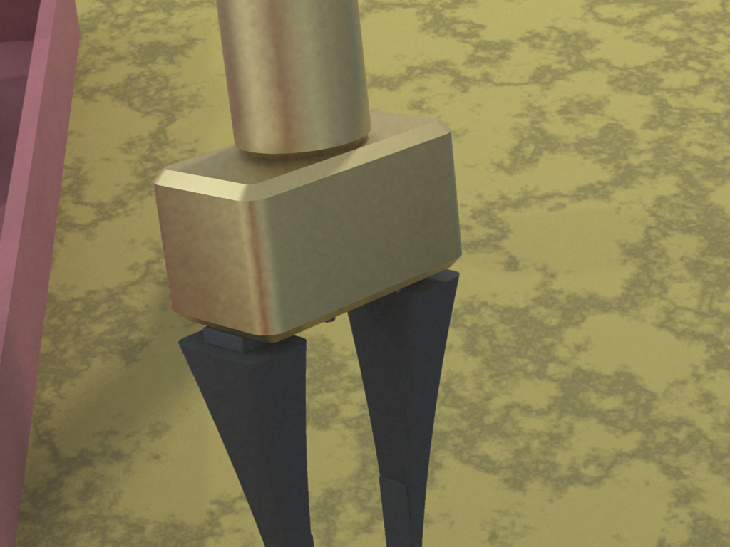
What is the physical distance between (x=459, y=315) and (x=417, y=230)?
0.368 m

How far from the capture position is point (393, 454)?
65.8cm

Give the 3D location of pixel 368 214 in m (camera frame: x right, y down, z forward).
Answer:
(0.001, -0.021, 0.589)

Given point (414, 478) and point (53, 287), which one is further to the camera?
point (53, 287)

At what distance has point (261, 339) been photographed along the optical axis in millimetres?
573

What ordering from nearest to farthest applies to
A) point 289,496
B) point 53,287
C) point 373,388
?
point 289,496
point 373,388
point 53,287

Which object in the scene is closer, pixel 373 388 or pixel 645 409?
pixel 373 388

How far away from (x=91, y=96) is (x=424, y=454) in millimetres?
591

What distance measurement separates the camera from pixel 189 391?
36.55 inches

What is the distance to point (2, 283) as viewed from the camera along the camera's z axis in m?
0.887

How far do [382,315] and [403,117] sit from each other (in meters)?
0.075

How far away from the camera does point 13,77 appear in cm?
119.3

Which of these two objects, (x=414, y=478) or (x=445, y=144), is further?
(x=414, y=478)

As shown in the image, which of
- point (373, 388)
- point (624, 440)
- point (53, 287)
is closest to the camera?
point (373, 388)

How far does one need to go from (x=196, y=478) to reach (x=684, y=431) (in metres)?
0.254

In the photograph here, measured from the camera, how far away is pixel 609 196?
105.9 centimetres

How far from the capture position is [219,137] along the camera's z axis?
112.8cm

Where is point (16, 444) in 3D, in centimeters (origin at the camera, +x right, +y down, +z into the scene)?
(-17.7, 8.7, 86.5)

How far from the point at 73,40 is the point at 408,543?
639mm

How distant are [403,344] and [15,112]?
595 millimetres

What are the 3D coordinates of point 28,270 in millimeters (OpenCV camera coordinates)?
(-185, -2, 939)

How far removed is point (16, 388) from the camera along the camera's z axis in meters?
0.875

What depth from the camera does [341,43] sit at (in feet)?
1.880
